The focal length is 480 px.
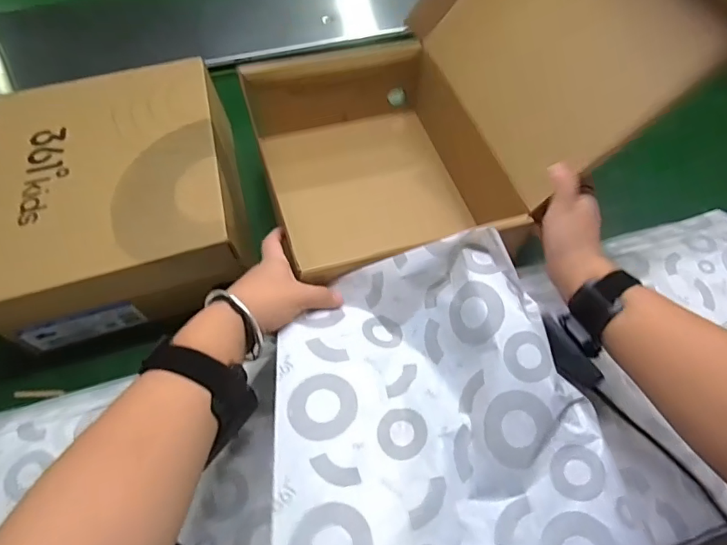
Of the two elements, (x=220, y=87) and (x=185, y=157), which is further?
(x=220, y=87)

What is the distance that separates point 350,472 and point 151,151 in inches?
15.96

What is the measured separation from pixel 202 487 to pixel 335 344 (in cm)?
16.2

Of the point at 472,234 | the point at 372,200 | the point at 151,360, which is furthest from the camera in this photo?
the point at 372,200

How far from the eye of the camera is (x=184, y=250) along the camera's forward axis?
484mm

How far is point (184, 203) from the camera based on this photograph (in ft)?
1.68

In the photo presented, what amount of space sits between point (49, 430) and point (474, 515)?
368 mm

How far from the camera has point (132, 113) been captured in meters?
0.57

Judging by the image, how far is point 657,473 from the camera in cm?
39.4

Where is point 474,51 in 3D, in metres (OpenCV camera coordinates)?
(0.122, -0.242, 0.496)

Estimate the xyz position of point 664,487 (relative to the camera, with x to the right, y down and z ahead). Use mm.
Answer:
(246, 175, 387)

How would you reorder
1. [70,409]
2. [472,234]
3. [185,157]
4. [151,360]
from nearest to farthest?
[151,360] → [472,234] → [70,409] → [185,157]

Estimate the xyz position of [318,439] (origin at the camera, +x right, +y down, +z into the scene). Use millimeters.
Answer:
(-28, 112, 351)

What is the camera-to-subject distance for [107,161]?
54.4 centimetres

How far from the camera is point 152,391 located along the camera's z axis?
1.040 feet

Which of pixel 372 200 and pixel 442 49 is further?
pixel 372 200

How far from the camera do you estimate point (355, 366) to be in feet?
1.27

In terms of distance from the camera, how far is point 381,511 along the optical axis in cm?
32.2

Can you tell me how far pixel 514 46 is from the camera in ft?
1.52

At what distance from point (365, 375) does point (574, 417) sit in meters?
0.16

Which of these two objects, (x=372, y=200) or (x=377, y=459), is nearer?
(x=377, y=459)

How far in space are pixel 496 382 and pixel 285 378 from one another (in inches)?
6.05

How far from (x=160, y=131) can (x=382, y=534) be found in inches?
18.42
